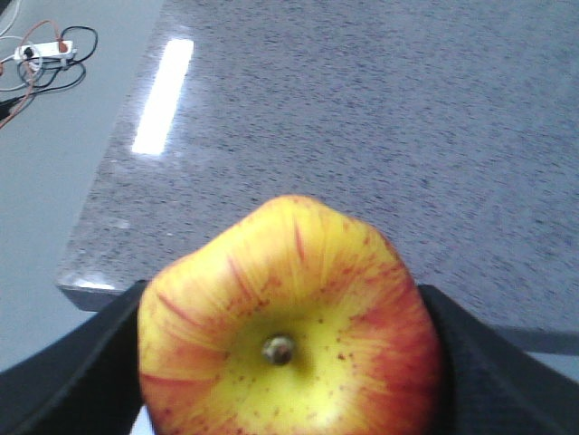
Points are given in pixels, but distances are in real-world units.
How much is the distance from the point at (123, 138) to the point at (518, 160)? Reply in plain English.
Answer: 325 mm
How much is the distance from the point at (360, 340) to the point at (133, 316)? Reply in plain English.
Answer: 48 mm
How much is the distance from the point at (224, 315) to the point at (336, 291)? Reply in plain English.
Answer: 22 mm
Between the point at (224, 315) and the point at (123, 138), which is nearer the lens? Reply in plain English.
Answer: The point at (224, 315) sits closer.
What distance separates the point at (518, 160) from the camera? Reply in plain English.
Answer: Maybe 365 mm.
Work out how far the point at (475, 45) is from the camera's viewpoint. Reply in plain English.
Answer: The depth is 451 mm.
